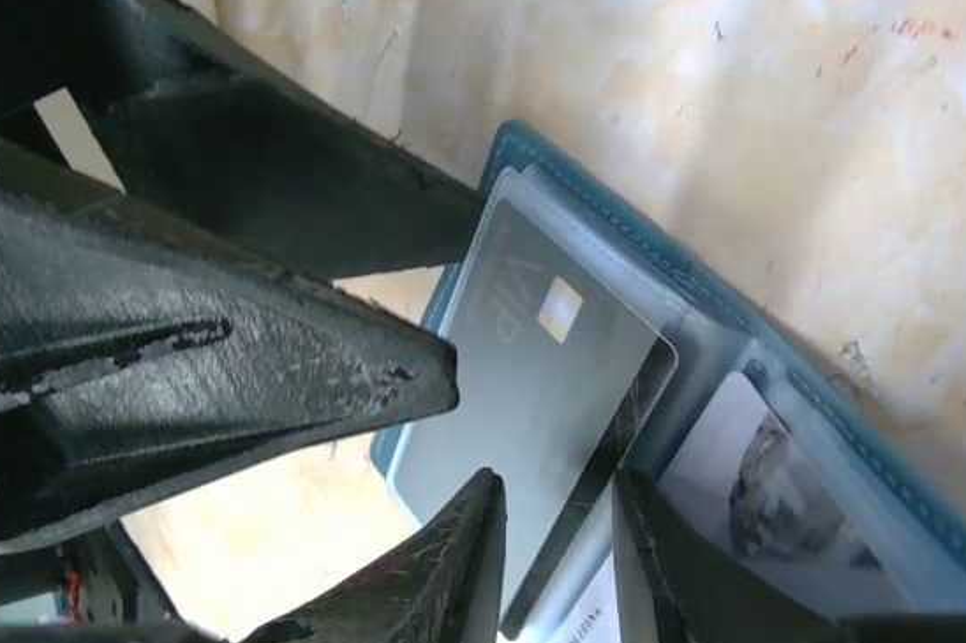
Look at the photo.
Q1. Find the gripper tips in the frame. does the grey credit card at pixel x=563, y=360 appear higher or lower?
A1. higher

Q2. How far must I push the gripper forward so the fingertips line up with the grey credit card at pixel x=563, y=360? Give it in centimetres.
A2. 1.9

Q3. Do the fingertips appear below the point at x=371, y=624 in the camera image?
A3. no

